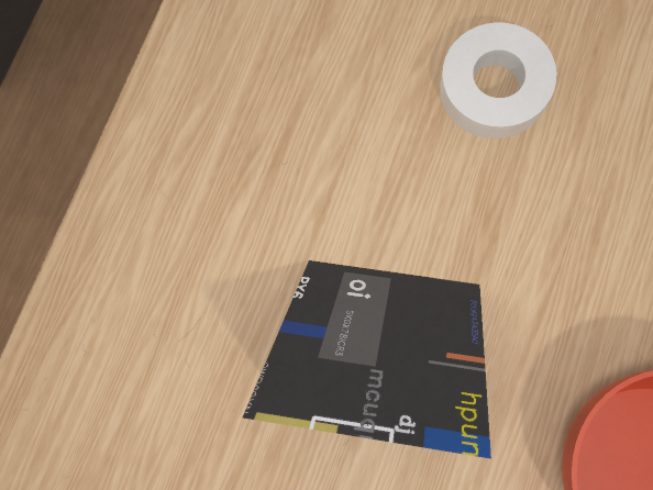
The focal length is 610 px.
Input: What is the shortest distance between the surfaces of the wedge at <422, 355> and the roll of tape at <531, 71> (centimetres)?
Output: 9
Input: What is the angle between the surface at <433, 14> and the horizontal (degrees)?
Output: 0
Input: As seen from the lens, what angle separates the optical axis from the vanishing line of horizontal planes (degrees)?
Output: 76
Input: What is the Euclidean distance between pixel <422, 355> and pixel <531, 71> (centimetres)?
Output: 19
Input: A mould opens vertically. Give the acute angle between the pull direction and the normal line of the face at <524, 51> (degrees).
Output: 0
